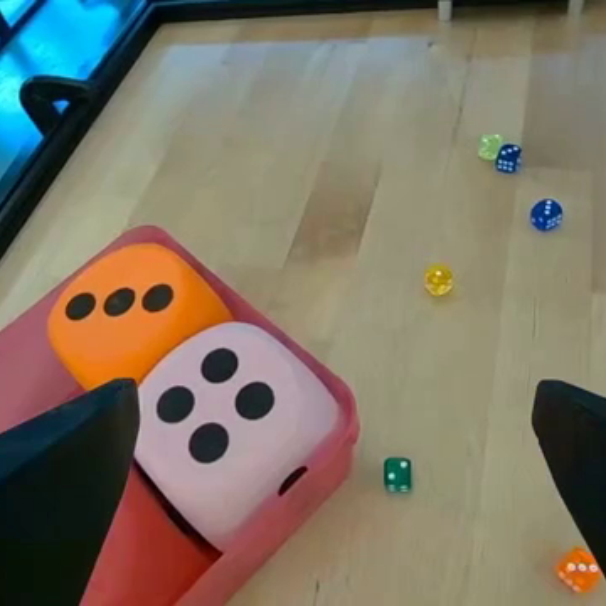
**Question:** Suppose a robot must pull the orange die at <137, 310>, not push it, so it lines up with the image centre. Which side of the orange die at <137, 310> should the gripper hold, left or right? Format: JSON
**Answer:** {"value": "right"}

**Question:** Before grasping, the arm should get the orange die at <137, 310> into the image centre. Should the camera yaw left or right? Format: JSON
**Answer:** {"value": "left"}

